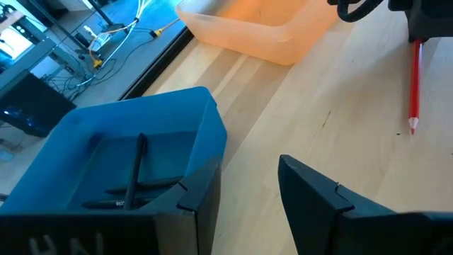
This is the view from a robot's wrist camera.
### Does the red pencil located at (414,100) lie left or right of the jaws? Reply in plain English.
With the gripper as reference, the red pencil located at (414,100) sits to the right.

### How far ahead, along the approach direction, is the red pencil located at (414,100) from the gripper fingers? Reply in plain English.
The approach-axis offset between the TCP and the red pencil located at (414,100) is 4.7 inches.

